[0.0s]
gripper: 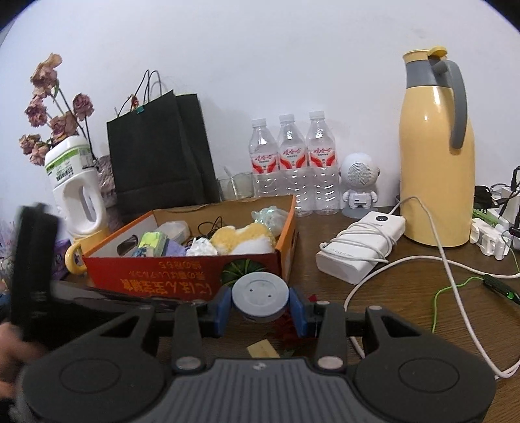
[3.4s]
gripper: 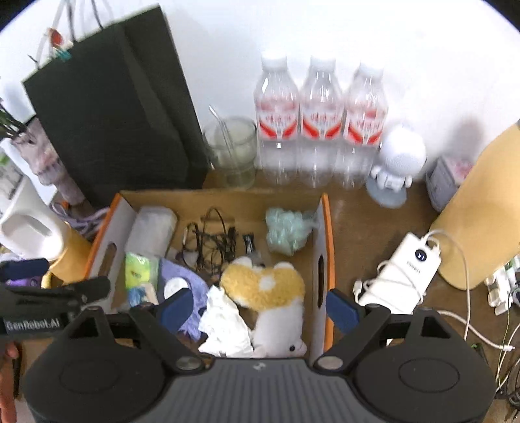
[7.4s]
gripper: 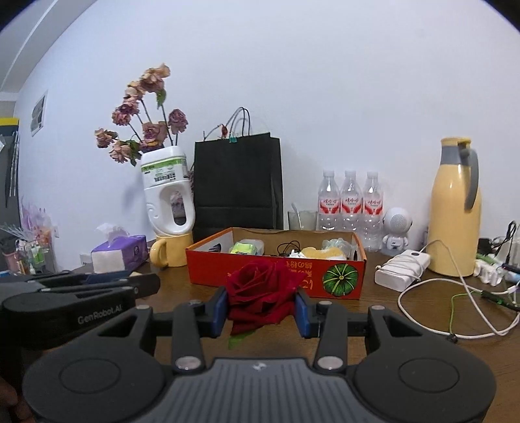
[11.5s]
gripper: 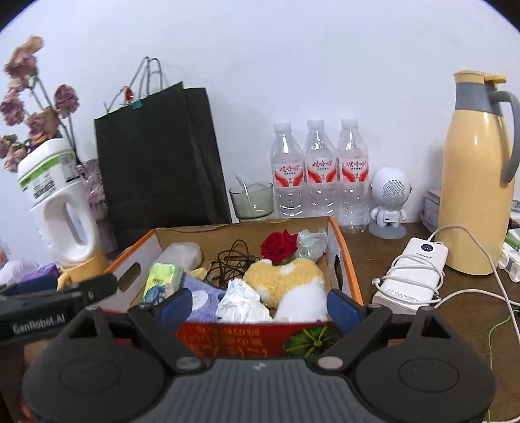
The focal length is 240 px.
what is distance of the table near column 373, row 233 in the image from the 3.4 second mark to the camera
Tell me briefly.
Roughly 35.7 cm from the viewpoint.

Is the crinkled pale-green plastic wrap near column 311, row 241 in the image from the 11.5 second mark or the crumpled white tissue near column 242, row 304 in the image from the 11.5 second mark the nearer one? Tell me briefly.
The crumpled white tissue is the nearer one.

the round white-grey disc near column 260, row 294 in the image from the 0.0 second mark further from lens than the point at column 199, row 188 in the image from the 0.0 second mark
No

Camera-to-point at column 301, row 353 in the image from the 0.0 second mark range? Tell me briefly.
The depth is 20.0 cm.

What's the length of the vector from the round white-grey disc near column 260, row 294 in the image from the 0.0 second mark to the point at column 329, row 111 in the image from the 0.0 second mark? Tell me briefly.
Estimated: 47.7 cm.

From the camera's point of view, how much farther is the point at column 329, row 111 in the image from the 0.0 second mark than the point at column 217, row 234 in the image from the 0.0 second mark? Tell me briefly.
10.4 cm.

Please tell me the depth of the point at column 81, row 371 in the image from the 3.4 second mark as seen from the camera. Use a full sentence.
The point at column 81, row 371 in the image from the 3.4 second mark sits about 4.2 cm away.

